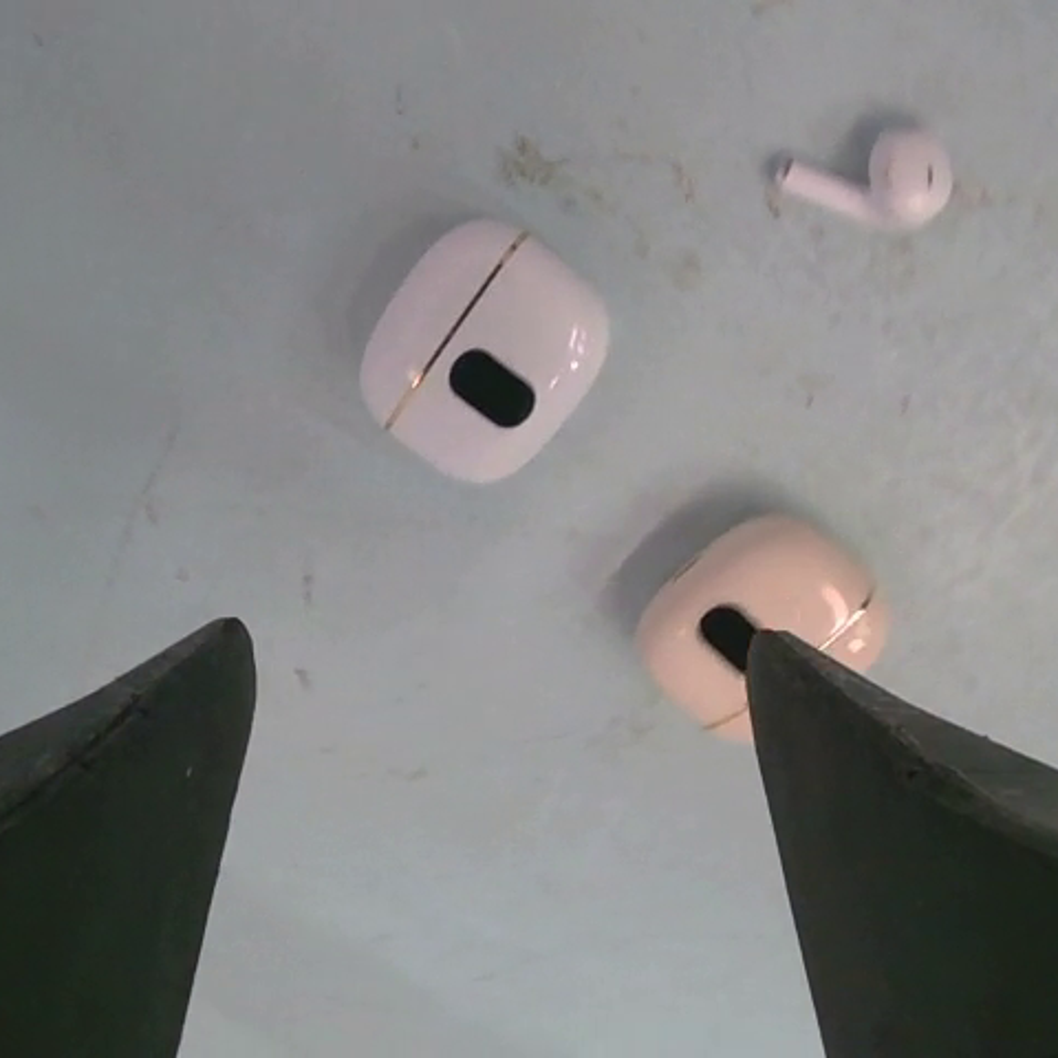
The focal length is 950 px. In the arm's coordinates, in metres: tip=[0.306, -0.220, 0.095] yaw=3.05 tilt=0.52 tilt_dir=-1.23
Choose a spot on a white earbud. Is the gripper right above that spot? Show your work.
White earbud: at (911, 177)
Going straight down, the gripper lands at: (580, 462)
Gap right in the picture ≈ 0.062 m
Gap up in the picture ≈ 0.065 m
Picture right, in the arm's axes = (cos(yaw), sin(yaw)) = (cos(3.05), sin(3.05)) = (-0.996, 0.091)
Picture up, in the arm's axes = (-sin(yaw), cos(yaw)) = (-0.091, -0.996)
Move = gap right × picture right + gap up × picture up = 0.062 × (-0.996, 0.091) + 0.065 × (-0.091, -0.996) = (-0.068, -0.059) m
New position = tip + move = (0.306, -0.220) + (-0.068, -0.059) = (0.238, -0.279) m
Length of the move = √((-0.068)² + (-0.059)²) = 0.090 m
Lined up (within 0.02 m)? 0.090 ≥ 0.02, so no
